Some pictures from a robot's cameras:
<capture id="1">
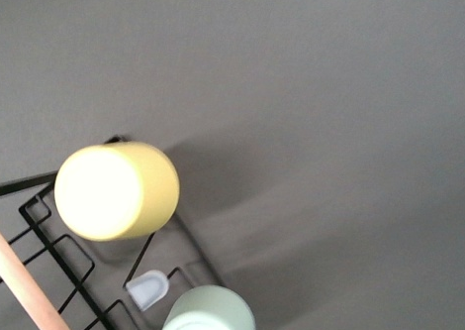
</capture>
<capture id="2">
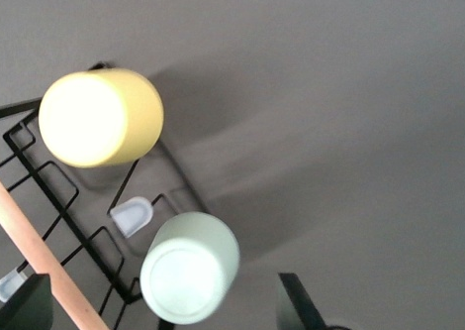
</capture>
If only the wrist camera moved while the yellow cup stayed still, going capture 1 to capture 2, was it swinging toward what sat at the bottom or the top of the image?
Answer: The bottom
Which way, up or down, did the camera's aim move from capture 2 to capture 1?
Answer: Up
